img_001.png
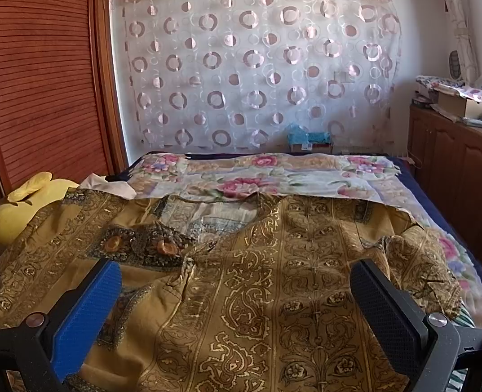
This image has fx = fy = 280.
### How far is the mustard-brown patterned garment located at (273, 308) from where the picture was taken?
27 centimetres

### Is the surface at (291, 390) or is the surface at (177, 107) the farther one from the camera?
the surface at (177, 107)

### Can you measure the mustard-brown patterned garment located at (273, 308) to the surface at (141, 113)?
229 centimetres

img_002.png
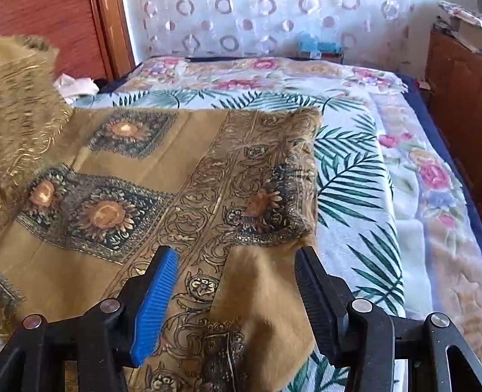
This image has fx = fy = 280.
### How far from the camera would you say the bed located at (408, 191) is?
61 centimetres

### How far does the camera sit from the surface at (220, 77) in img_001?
200 centimetres

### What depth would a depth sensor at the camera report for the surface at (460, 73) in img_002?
113 centimetres

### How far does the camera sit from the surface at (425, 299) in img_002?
40 centimetres

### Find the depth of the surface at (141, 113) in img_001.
221 centimetres

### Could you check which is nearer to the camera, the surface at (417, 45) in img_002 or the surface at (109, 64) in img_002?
the surface at (109, 64) in img_002

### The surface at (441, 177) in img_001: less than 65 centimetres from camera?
nope

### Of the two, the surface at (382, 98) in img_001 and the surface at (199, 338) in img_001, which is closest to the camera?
the surface at (199, 338) in img_001

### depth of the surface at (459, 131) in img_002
122 centimetres

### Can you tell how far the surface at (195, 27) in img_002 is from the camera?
189 centimetres

